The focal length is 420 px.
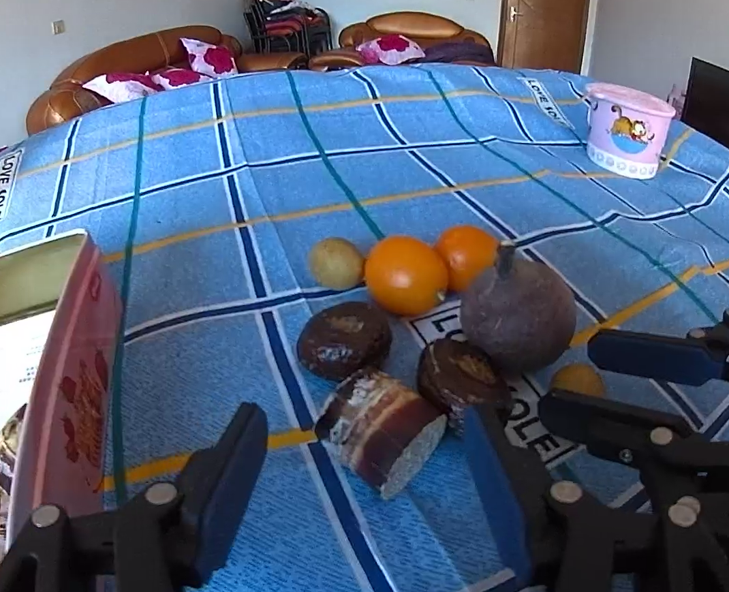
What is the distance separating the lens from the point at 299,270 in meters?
0.223

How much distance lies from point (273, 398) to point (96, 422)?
75mm

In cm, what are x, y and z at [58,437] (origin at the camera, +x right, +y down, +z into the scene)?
(-10.1, 4.6, 10.4)

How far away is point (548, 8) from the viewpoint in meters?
3.082

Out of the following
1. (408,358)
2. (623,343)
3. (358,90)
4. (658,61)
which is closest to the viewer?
(623,343)

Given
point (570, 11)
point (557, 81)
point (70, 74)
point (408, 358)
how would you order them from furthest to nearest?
point (570, 11), point (70, 74), point (557, 81), point (408, 358)

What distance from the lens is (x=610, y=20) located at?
2.769m

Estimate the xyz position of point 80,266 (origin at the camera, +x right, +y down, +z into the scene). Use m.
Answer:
(-0.126, -0.014, 0.154)

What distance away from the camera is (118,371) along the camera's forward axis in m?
0.168

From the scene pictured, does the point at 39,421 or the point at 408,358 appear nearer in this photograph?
the point at 39,421

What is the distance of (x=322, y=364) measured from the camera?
0.508 feet

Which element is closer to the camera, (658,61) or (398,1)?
(658,61)

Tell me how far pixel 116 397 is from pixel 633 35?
403.8 cm

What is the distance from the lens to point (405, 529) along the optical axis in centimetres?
11.8

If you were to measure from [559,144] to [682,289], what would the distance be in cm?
26.5

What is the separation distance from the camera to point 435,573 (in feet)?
0.345

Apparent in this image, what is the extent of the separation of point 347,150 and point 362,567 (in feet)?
1.015

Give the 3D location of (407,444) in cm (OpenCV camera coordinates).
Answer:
(1.2, 4.2, 11.2)

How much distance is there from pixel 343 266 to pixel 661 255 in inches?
8.30

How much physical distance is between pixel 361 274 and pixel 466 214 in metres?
0.110

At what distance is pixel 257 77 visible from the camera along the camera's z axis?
0.388m

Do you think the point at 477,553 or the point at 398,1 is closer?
the point at 477,553

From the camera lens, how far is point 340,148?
341 mm
